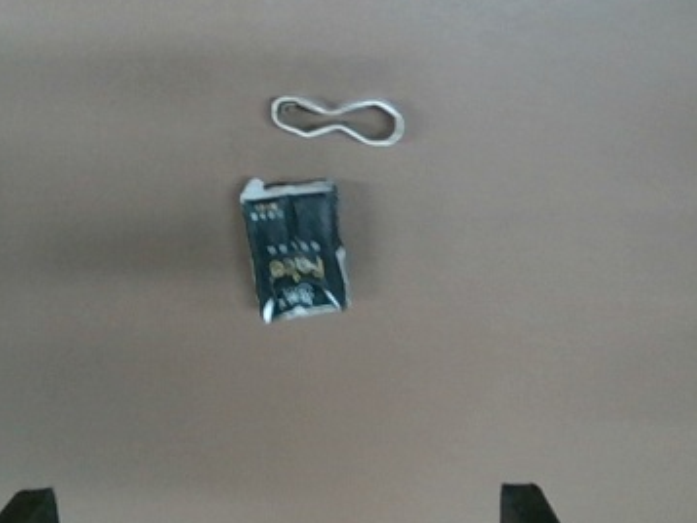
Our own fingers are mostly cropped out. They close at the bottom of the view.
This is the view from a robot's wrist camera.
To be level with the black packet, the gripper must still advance 255 millimetres.
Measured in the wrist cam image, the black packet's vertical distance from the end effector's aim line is 35 millimetres up.
